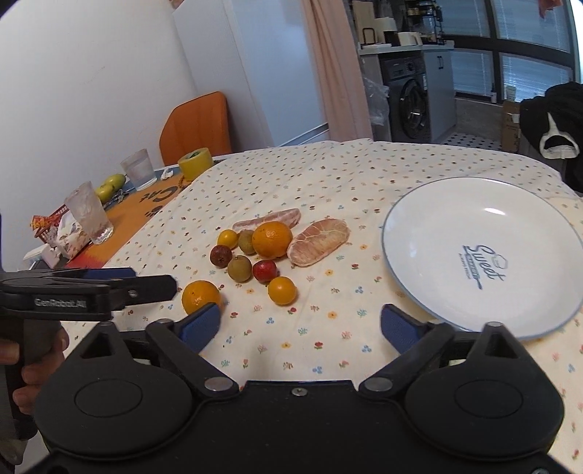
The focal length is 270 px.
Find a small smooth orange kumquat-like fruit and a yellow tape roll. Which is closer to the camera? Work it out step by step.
Small smooth orange kumquat-like fruit: pixel (282, 290), depth ≈ 24.1 cm
Yellow tape roll: pixel (197, 162), depth ≈ 57.5 cm
Comparison: 24.1 < 57.5
Answer: small smooth orange kumquat-like fruit
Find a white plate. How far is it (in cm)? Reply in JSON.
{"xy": [480, 251], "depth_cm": 22.7}
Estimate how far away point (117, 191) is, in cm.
74.0
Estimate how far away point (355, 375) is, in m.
0.175
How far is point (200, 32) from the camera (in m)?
0.907
